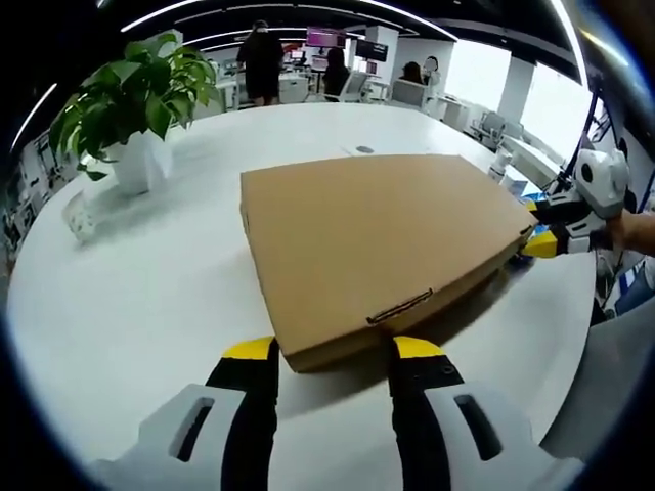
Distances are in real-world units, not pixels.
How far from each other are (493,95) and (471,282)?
5590 millimetres

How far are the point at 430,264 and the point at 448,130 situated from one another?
0.960m

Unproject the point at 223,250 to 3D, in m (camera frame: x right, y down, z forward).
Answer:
(-0.130, 0.007, 0.228)

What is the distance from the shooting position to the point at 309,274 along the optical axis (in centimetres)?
10.9

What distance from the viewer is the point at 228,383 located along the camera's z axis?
0.063m

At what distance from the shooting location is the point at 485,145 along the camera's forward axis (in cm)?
331.6

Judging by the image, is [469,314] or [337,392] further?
[469,314]

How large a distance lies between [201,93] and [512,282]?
629 mm

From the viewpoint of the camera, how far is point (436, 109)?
3547mm

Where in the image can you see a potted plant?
(133,102)

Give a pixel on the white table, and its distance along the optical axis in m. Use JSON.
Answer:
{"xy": [154, 297], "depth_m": 0.172}

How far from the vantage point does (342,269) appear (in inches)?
4.44

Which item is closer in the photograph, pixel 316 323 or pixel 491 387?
pixel 316 323

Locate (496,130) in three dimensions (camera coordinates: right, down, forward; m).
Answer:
(3.168, -2.243, 2.931)

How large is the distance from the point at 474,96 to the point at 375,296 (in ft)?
19.023

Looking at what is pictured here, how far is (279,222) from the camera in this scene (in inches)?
5.21

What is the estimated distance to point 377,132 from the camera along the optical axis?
0.562 m

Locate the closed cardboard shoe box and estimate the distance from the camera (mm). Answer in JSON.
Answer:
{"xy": [384, 250], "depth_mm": 124}

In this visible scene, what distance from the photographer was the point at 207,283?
0.642ft

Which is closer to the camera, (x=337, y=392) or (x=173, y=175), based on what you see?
(x=337, y=392)
